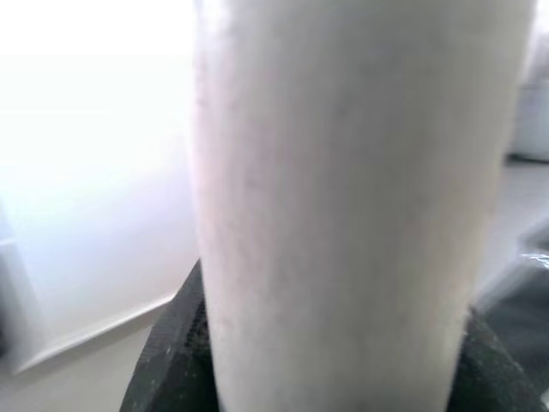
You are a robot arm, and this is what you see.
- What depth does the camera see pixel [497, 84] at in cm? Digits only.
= 5.1
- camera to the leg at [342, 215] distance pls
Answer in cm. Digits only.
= 5.2
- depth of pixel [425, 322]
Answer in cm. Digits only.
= 6.1
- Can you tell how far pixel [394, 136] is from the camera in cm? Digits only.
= 4.9
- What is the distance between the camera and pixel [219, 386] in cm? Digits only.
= 6.4
